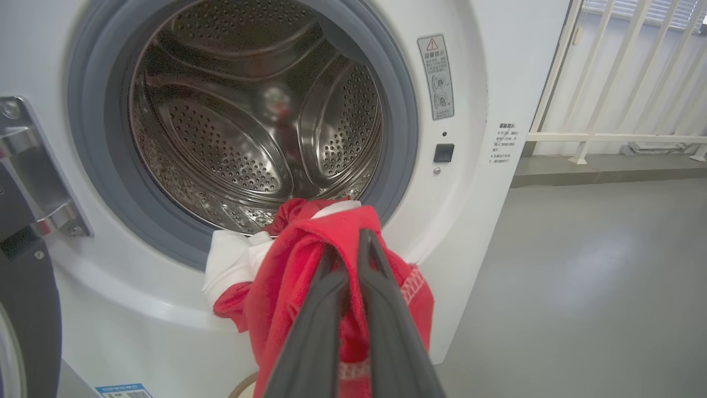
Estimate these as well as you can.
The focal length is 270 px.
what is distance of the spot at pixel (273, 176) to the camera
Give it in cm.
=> 65.4 cm
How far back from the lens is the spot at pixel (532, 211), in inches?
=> 45.5 in
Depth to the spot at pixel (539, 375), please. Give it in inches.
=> 21.9 in
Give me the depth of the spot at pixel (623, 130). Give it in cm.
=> 145.9 cm
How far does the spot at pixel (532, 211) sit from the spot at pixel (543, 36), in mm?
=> 1093 mm
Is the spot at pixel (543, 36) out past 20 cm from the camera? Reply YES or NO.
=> YES
